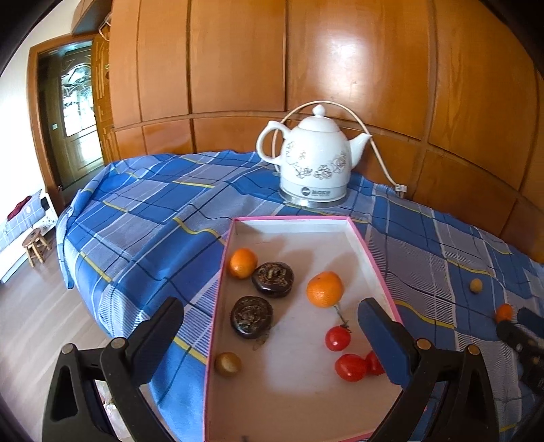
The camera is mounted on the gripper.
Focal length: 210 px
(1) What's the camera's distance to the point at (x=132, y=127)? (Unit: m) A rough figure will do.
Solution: 0.81 m from the camera.
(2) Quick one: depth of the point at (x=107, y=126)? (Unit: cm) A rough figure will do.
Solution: The camera is 147 cm from the point at (x=107, y=126).
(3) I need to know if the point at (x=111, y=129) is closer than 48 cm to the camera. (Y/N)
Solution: N
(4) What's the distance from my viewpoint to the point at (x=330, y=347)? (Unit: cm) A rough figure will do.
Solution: Depth: 17 cm.
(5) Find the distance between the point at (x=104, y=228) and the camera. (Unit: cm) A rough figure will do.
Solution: About 35 cm.
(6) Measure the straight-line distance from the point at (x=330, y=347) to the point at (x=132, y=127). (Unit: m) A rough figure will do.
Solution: Roughly 1.22 m in a straight line.
